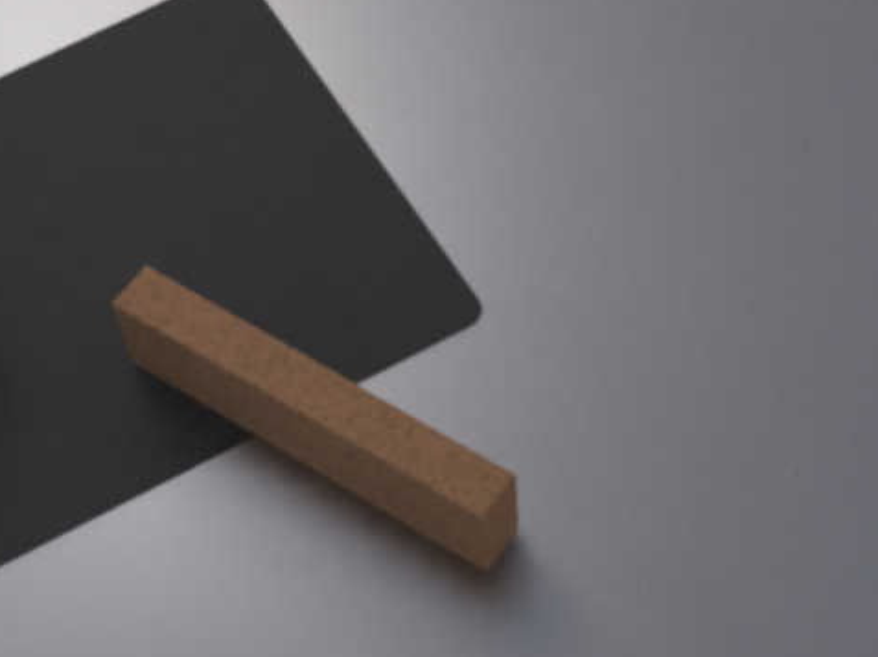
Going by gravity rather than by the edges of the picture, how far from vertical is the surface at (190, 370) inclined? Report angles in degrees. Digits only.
0

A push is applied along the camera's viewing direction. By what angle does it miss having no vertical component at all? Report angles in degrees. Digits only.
57

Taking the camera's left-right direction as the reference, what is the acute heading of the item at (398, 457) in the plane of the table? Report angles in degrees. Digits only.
34

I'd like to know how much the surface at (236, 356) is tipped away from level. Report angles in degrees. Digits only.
0

